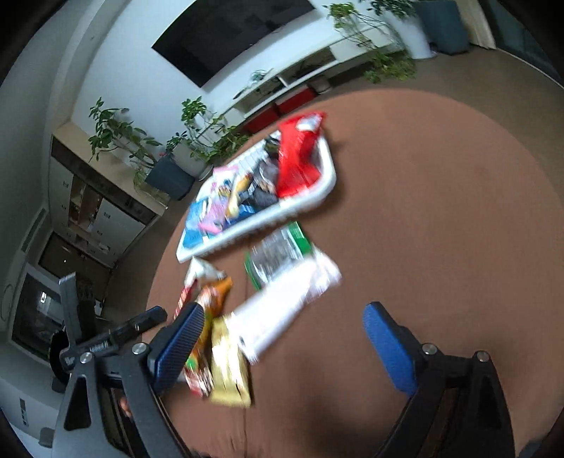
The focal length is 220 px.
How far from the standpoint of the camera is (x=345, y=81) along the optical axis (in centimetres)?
151.3

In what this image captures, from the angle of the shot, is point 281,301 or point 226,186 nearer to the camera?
point 281,301

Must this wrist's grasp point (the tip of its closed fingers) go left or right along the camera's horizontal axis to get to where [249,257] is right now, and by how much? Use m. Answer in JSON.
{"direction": "left", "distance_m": 0.040}

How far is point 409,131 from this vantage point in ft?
0.670

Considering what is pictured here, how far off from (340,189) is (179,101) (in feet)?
8.087

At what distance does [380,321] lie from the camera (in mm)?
90

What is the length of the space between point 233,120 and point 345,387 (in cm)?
223.9

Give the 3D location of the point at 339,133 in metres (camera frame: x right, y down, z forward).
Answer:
(0.084, -0.167, 0.286)

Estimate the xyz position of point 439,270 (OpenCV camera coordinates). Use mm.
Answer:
(113, 19, 127)

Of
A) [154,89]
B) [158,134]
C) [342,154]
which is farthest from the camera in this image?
[158,134]

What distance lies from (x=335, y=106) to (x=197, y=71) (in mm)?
2121

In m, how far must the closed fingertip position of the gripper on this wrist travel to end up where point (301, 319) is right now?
0.059

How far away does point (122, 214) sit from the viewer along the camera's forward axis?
283.6 cm

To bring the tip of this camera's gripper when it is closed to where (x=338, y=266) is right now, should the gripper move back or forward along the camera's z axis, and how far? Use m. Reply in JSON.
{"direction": "forward", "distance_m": 0.054}

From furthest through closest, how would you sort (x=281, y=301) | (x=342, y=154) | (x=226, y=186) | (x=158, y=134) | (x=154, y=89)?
1. (x=158, y=134)
2. (x=154, y=89)
3. (x=226, y=186)
4. (x=342, y=154)
5. (x=281, y=301)

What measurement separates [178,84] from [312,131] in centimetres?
236.8

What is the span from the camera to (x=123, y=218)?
292.5 centimetres

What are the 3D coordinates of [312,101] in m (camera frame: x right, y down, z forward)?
(0.267, -1.317, 1.669)

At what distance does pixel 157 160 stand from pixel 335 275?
283.0cm

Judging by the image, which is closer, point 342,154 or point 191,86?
point 342,154

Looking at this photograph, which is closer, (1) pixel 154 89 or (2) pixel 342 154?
(2) pixel 342 154

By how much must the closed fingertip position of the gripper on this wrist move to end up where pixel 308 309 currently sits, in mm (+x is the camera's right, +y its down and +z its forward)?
(21, 20, 51)

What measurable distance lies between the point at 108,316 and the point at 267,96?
14.282 ft

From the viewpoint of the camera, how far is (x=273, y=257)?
0.217 m

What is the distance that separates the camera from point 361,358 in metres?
0.132

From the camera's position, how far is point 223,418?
16.4 cm

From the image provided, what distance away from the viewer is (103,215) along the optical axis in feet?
9.140
